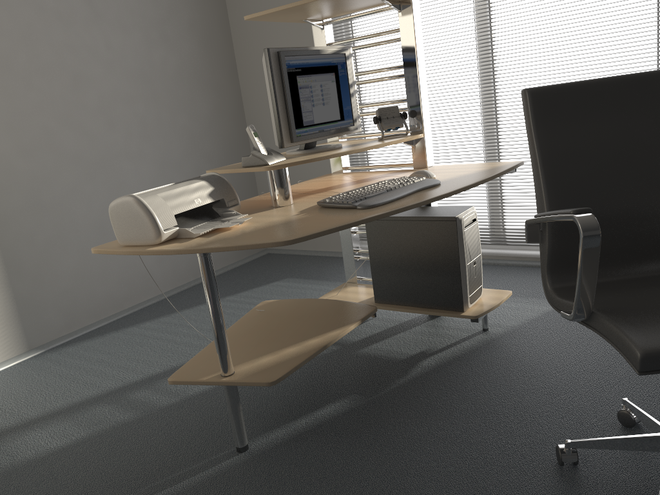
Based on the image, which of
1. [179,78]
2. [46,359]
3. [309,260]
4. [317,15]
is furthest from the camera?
[309,260]

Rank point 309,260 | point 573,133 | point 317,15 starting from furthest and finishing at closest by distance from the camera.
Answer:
point 309,260, point 317,15, point 573,133

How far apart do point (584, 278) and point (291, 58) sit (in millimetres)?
1442

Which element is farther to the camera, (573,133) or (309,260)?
(309,260)

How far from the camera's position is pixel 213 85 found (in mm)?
4023

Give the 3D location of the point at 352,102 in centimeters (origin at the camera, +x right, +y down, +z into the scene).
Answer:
(10, -64, 252)

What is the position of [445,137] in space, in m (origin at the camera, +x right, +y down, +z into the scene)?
(0.73, -0.70, 3.63)

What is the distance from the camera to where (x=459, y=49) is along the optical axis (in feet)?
11.2

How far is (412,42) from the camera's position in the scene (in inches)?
98.2

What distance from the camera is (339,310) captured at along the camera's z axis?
2.27m

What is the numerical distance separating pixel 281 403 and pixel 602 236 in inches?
50.6

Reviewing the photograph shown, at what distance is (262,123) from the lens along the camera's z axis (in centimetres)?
422

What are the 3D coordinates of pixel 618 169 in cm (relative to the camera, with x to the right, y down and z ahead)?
(77, -21, 153)

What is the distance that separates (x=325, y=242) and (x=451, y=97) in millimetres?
1385

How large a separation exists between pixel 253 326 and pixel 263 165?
624 millimetres

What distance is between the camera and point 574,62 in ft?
9.80

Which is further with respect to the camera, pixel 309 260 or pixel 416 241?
pixel 309 260

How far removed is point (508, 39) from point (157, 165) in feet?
7.41

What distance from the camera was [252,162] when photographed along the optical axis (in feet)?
6.95

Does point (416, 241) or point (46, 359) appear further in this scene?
point (46, 359)

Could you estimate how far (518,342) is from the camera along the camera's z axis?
95.0 inches

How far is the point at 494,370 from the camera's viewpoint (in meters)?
2.21

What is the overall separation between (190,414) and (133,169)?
1.86m
